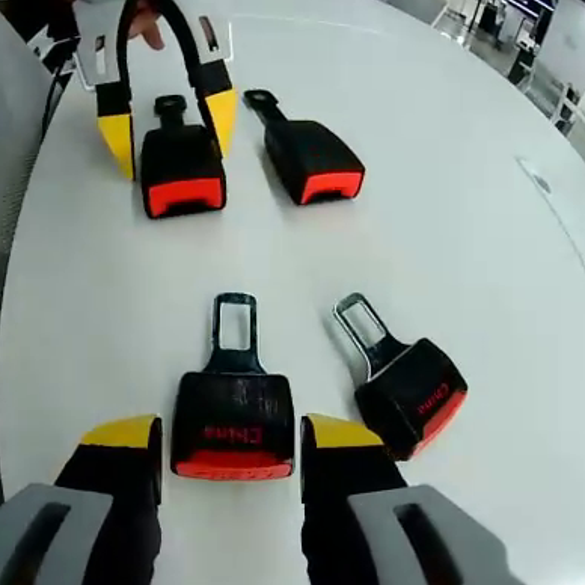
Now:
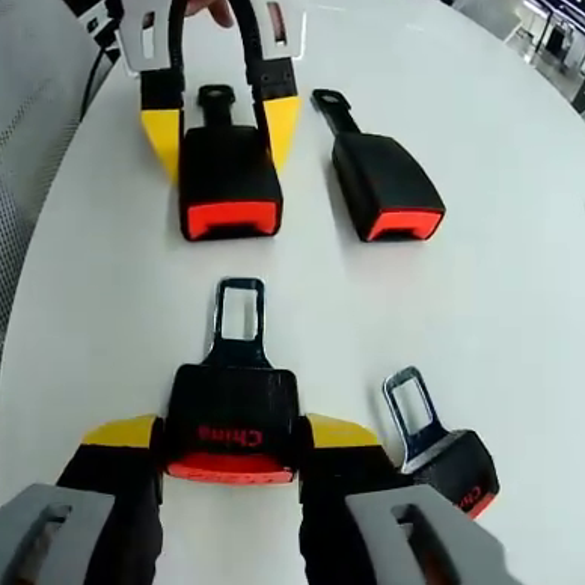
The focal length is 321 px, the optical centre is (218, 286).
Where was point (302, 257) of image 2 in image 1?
[248, 222]
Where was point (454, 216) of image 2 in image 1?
[380, 182]
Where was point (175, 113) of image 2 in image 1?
[126, 118]
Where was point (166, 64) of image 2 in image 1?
[116, 77]
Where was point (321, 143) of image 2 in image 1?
[255, 133]
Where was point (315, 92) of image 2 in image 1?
[246, 93]
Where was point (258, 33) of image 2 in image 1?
[194, 43]
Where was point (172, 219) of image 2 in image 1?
[135, 207]
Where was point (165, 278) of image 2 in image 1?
[136, 253]
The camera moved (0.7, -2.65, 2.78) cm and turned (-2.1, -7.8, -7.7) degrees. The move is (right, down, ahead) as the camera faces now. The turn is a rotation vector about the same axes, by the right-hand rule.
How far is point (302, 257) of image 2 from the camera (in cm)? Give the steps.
In image 1: (248, 222)
Lens distortion: small
Without the rotation = (248, 222) rotated by (2.1, 7.8, 7.7) degrees = (303, 216)
Parallax in y = 216 - 257 = -41 px
Pixels from centre = 216 - 286 = -70 px
Depth = (focal length * move down - pixels from centre * move ahead) / parallax = (321 * (-2.65) - (-70) * 2.78) / (-41) = (-850.65 - (-194.6)) / (-41) = -656.05 / (-41) = 16.0 cm
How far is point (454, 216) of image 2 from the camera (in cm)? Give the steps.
In image 1: (380, 182)
Lens distortion: too large to triangulate
Depth: about 17.4 cm
